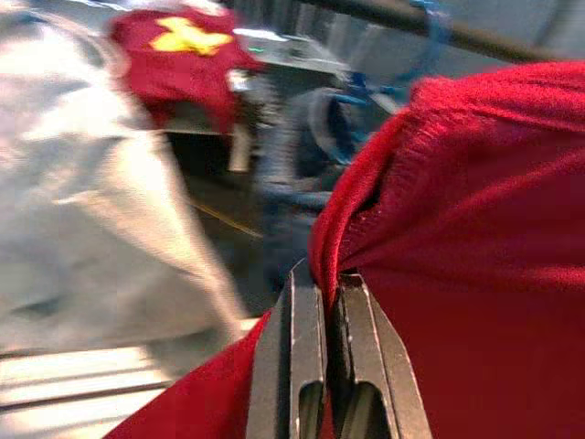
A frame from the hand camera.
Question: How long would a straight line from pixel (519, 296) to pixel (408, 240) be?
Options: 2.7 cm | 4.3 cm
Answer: 4.3 cm

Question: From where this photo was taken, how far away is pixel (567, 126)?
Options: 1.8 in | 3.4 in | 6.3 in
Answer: 3.4 in

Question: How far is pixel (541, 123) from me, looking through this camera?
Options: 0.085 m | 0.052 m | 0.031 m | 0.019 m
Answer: 0.085 m

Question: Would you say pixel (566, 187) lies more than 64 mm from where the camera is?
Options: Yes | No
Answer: Yes

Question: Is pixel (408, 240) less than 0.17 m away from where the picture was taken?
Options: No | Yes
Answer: Yes

